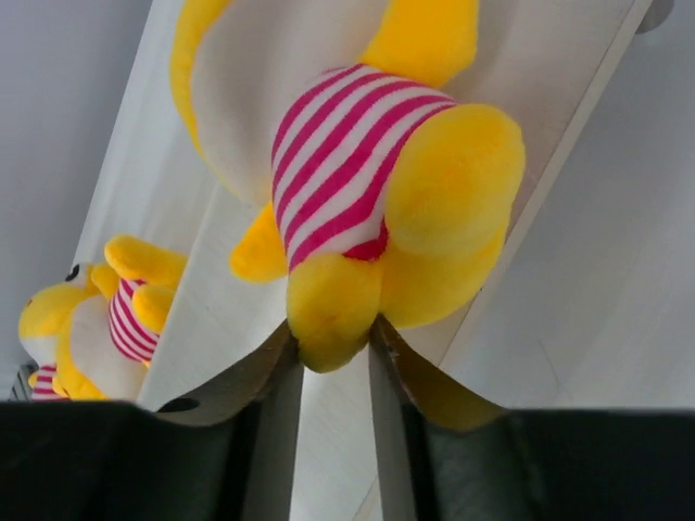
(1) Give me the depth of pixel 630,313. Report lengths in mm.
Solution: 191mm
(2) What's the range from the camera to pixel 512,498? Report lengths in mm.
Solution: 34mm
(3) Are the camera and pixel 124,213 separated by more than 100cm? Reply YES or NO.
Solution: NO
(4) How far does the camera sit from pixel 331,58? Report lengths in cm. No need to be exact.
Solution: 15cm
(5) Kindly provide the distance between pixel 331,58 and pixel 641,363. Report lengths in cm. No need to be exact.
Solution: 18cm
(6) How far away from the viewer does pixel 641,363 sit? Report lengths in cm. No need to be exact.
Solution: 19cm
